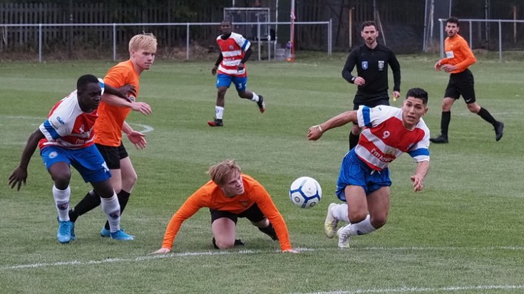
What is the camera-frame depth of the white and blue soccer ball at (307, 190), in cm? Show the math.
Edges: (288, 192), (322, 192)
Physical size parallel to the image plane ≈ 30.3 cm
Size in pixels = 322 - 288 = 34 px
Focal length ≈ 1940 px
Depth = focal length · physical size / size in pixels = 1940 · 30.3 / 34 = 1728.9 cm
